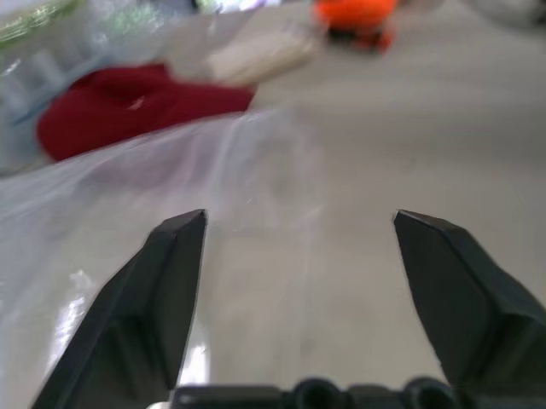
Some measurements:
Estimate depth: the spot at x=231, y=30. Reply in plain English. Around 48.8 cm.
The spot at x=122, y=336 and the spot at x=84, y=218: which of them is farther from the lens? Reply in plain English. The spot at x=84, y=218 is deeper.
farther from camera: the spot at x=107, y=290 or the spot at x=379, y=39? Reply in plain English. The spot at x=379, y=39.
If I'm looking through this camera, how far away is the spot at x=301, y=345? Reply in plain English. The depth is 15.7 cm.
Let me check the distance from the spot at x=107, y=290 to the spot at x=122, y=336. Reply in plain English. It comes to 1.0 cm.
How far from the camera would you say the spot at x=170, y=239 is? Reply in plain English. It's about 7.4 cm away.
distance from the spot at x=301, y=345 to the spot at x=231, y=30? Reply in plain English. Roughly 46.9 cm.
